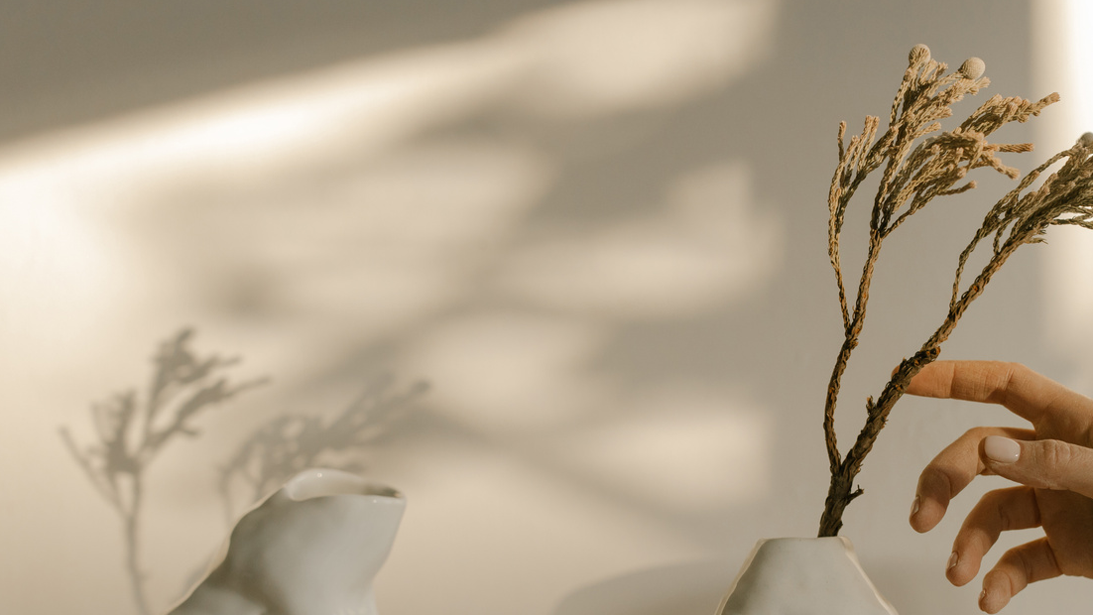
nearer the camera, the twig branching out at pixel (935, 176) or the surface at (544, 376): the twig branching out at pixel (935, 176)
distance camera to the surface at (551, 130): 957 mm
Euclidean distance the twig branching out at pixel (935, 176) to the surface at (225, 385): 434 mm
